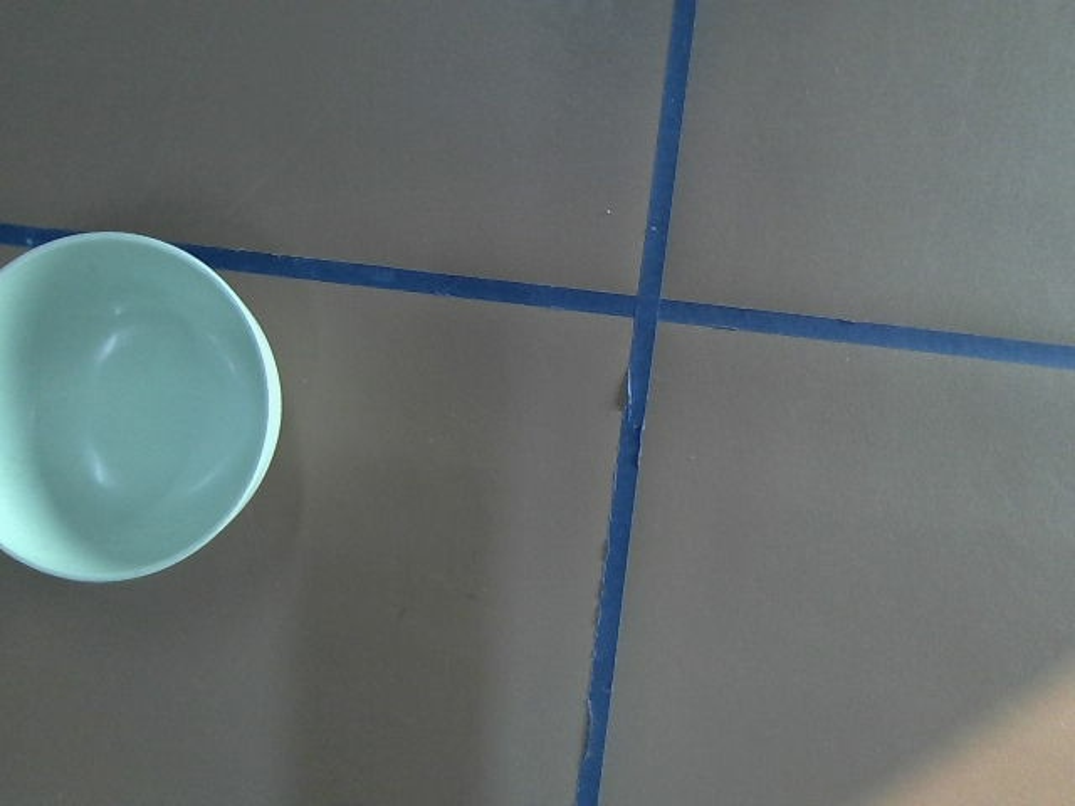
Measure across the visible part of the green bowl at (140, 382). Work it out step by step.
Physical size ~ 13.2 cm
Edge pixels: (140, 237), (140, 575)
Size in the image = 575 - 237 = 338 px
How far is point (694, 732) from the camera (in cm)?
34.8
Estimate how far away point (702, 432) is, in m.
0.350
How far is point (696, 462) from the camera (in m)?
0.350
